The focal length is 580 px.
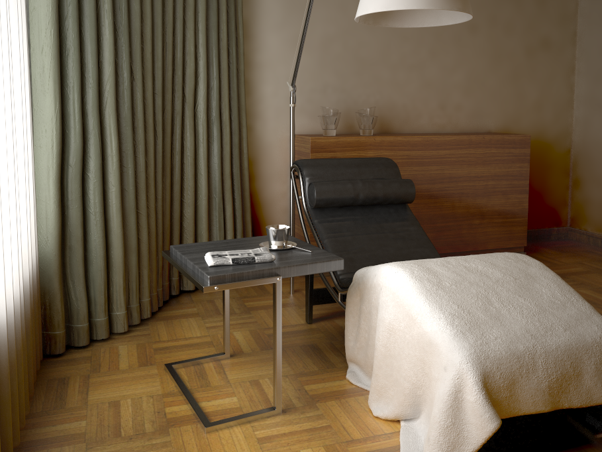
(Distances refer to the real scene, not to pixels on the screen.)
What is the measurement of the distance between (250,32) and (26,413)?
2656 millimetres

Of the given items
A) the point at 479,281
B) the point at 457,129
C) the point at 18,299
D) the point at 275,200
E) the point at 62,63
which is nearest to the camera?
the point at 18,299

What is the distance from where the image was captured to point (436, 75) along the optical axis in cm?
428

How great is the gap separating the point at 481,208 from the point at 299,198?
1.60m

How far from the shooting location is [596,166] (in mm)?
4573

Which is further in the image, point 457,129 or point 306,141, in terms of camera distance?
point 457,129

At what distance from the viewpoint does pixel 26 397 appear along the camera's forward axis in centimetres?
204

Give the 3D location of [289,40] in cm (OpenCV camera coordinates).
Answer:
(-8, -127, 389)

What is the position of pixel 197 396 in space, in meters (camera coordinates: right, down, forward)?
(-0.38, 0.63, 2.25)

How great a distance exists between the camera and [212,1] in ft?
10.8

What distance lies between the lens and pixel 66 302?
104 inches

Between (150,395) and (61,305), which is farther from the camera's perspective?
(61,305)

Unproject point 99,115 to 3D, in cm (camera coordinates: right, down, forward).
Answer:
(-90, -49, 258)

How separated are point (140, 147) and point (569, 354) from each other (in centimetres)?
206

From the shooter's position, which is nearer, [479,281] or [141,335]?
[479,281]

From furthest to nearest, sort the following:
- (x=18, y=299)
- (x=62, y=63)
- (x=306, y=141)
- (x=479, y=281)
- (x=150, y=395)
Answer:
(x=306, y=141) → (x=62, y=63) → (x=150, y=395) → (x=479, y=281) → (x=18, y=299)

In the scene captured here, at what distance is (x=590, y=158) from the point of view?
4.62 meters

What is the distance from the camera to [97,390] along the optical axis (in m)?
2.31

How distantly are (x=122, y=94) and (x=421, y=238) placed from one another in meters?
1.60

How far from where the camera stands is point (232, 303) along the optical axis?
329 centimetres

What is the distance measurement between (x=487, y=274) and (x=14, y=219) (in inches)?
61.8

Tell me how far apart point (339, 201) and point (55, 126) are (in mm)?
1339

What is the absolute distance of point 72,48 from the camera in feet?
7.95
